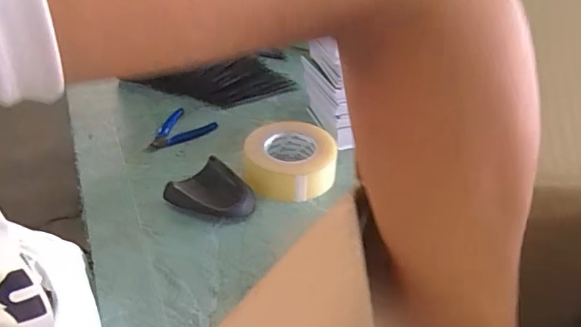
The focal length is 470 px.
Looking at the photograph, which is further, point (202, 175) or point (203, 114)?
point (203, 114)

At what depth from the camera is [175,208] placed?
64.2 centimetres

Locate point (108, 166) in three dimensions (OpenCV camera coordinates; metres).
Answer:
(-0.282, 0.005, 0.726)

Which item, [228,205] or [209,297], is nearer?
[209,297]

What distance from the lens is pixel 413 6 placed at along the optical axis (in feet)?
0.517

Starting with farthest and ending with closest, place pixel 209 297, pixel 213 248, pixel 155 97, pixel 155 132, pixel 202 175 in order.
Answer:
pixel 155 97, pixel 155 132, pixel 202 175, pixel 213 248, pixel 209 297

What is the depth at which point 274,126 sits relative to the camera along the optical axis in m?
0.720

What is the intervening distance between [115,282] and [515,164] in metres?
0.498

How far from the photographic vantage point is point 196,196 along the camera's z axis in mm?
640

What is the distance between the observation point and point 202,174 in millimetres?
675

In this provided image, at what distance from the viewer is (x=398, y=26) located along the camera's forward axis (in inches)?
6.38

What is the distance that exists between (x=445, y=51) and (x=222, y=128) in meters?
0.677

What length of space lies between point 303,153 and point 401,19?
0.570m

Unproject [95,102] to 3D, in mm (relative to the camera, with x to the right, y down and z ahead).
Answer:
(-375, -117, 899)

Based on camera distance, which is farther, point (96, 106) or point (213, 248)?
point (96, 106)

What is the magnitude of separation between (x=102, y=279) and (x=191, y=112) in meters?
0.400

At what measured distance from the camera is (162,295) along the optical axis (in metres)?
0.533

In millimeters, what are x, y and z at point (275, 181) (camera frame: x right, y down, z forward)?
(-22, 26, 677)

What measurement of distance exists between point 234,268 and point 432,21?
451mm

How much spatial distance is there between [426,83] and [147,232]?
1.696ft

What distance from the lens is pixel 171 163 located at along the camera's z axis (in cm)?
73.4

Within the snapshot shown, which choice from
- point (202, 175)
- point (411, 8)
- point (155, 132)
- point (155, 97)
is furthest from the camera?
point (155, 97)

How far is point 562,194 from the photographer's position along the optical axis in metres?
0.236
